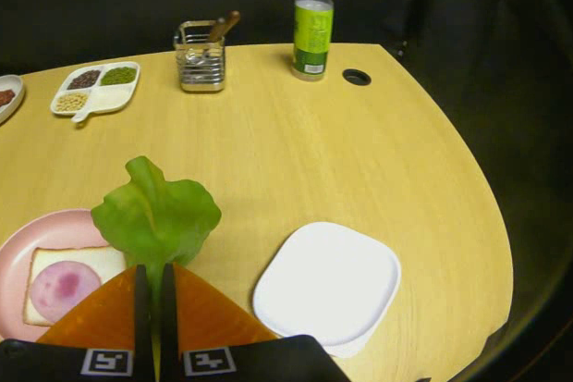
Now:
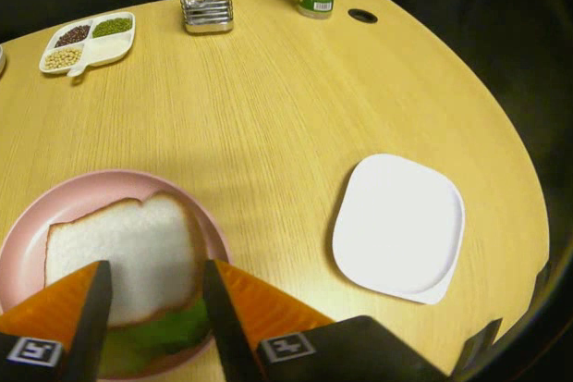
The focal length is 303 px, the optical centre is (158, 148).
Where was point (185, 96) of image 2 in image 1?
[165, 151]
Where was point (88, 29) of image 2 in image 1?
[98, 74]
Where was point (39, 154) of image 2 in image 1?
[37, 187]
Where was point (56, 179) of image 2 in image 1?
[47, 210]
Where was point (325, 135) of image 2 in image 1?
[278, 198]
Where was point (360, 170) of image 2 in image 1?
[299, 235]
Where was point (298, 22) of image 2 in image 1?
[288, 84]
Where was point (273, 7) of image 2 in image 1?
[268, 66]
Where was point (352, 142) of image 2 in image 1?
[302, 208]
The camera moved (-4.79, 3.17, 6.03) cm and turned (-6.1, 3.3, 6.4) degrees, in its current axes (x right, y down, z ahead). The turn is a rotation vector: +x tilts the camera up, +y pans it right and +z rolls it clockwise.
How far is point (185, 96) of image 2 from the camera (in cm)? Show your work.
In image 1: (165, 151)
Lens distortion: too large to triangulate
Estimated depth ≈ 35.5 cm
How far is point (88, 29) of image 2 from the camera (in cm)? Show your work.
In image 1: (98, 74)
Lens distortion: too large to triangulate
Estimated depth ≈ 49.2 cm
